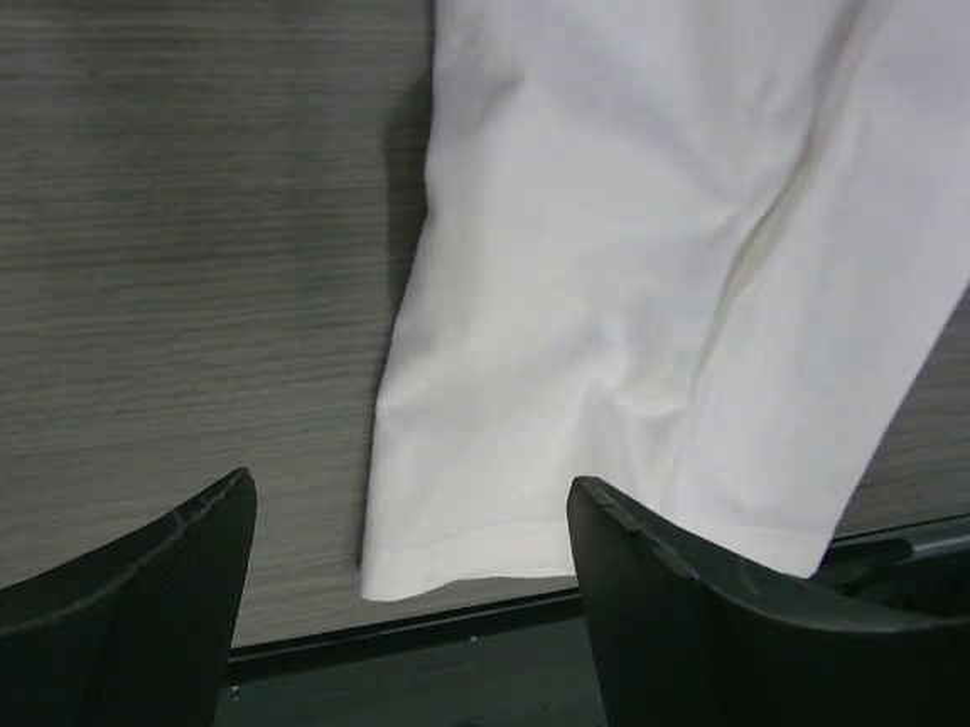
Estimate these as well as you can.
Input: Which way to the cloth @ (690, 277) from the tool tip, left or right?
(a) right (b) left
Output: a
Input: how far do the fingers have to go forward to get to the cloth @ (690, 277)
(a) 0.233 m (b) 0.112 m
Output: b
